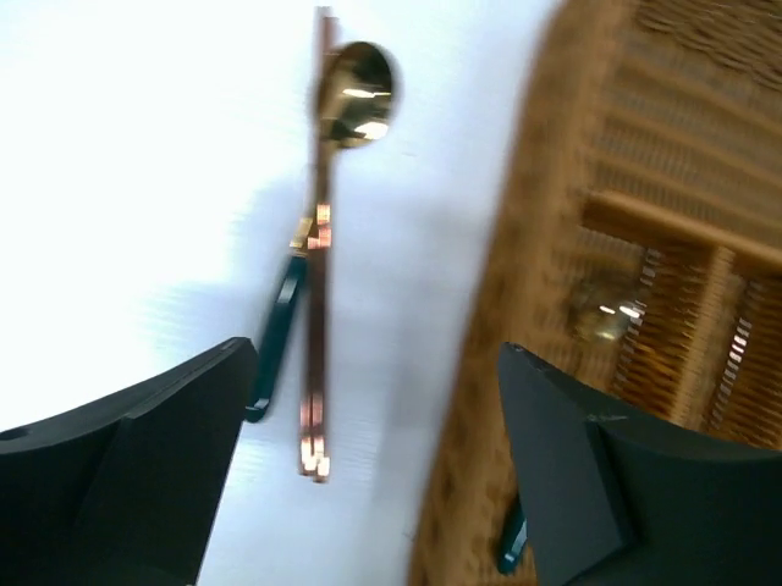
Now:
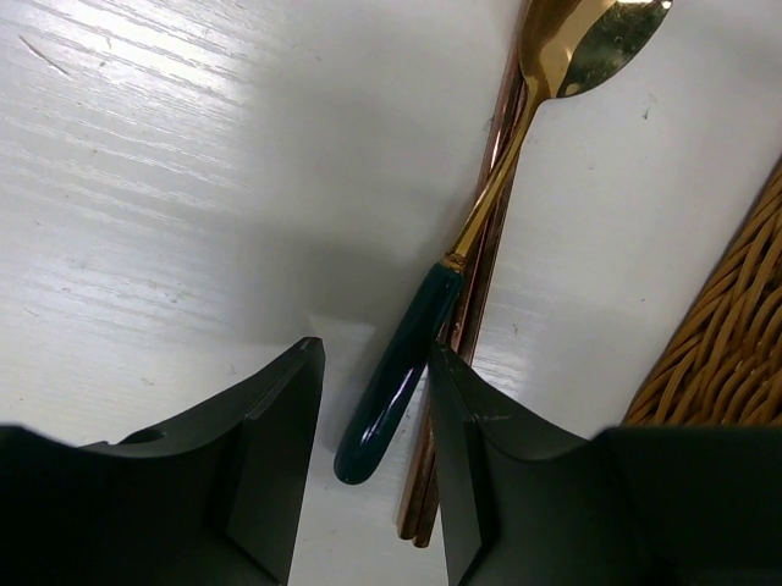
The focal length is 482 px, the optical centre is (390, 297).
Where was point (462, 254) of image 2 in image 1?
[305, 248]
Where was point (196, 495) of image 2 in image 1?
on the gripper
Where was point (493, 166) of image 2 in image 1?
[315, 191]
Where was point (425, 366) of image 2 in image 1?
[297, 332]
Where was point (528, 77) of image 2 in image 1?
[324, 137]
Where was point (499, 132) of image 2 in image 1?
[315, 171]
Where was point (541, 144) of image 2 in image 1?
[345, 176]
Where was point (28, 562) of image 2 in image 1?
on the gripper
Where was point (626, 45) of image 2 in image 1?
[376, 114]
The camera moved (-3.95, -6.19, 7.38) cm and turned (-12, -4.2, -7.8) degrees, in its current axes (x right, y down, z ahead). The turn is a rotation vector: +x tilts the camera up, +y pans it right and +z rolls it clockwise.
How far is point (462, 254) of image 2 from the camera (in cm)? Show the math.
Match in image 1: (305, 248)
Lens distortion: small
With the camera's turn undone = (305, 248) rotated by (12, 4.2, 7.8) degrees = (353, 134)
Parallax in y = 134 − 254 = -120 px
Pixels from centre = 134 − 297 = -163 px
Depth = (focal length × move down − pixels from centre × move ahead) / parallax = (482 × (-6.19) − (-163) × 7.38) / (-120) = (-2983.58 − (-1202.94)) / (-120) = -1780.64 / (-120) = 14.8 cm
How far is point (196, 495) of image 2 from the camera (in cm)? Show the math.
Match in image 1: it moves with the camera, so can't triangulate
Estimated depth ≈ 5.7 cm
